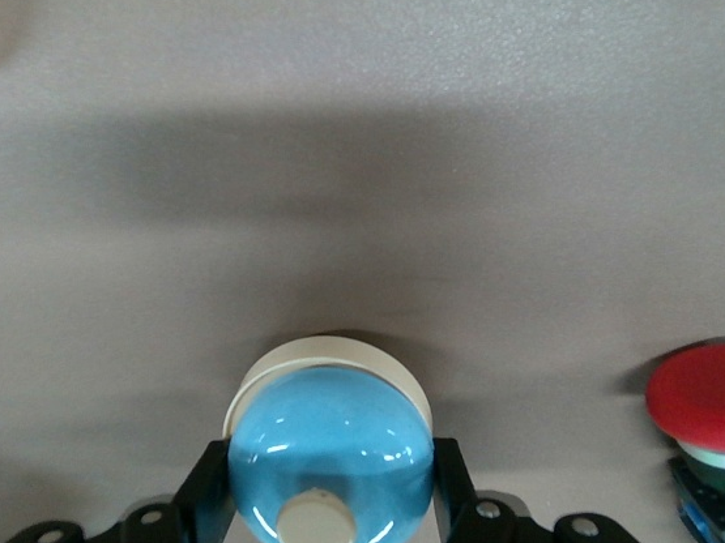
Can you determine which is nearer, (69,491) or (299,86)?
(299,86)

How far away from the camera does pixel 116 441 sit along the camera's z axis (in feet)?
0.58

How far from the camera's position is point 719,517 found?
5.57 inches

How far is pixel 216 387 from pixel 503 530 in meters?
0.10

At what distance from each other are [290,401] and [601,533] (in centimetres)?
7.9

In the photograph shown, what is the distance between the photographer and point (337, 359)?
148mm

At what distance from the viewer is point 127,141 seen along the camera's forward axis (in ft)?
0.47

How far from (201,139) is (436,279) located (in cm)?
7.8

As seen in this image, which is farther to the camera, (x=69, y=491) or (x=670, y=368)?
(x=69, y=491)

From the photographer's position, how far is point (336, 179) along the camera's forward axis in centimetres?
14.2

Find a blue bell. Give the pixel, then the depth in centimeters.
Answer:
(331, 465), 12.9 centimeters

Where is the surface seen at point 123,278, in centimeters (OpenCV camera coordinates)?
(-7.4, 0.2, 15.6)

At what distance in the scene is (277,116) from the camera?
0.451 ft

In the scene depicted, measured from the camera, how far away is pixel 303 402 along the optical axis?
0.14 metres

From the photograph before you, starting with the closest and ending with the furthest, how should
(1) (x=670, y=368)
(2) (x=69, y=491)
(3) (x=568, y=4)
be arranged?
(3) (x=568, y=4) < (1) (x=670, y=368) < (2) (x=69, y=491)

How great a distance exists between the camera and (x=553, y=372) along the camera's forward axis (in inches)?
6.17

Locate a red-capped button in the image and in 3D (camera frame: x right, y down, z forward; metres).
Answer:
(716,400), at (0.095, 0.035, 0.133)

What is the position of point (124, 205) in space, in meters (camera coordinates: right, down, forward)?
(-0.070, -0.019, 0.148)
